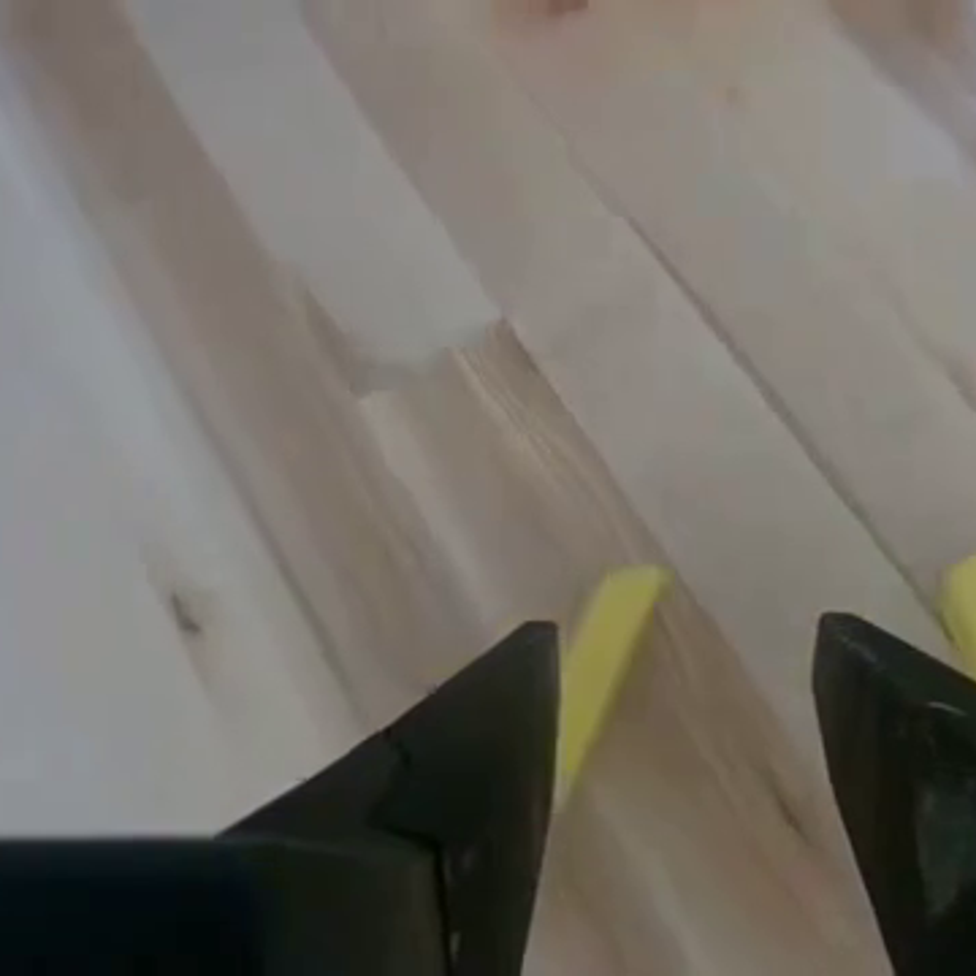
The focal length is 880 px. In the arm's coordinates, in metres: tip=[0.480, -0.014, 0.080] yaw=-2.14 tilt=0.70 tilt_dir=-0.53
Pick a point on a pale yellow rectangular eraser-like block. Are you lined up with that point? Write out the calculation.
Pale yellow rectangular eraser-like block: at (624, 597)
Spot straight below the gripper: (676, 725)
Gap right in the picture ≈ -0.011 m
Gap up in the picture ≈ 0.027 m
Picture right, in the arm's axes = (cos(yaw), sin(yaw)) = (cos(-2.14), sin(-2.14)) = (-0.539, -0.842)
Picture up, in the arm's axes = (-sin(yaw), cos(yaw)) = (0.842, -0.539)
Move = gap right * picture right + gap up * picture up = -0.011 * (-0.539, -0.842) + 0.027 * (0.842, -0.539) = (0.029, -0.005) m
New position = tip + move = (0.480, -0.014) + (0.029, -0.005) = (0.509, -0.019) m
Distance to move = sqrt(0.029^2 + (-0.005)^2) = 0.029 m
Lined up (within 0.02 m)? 0.029 >= 0.02, so no
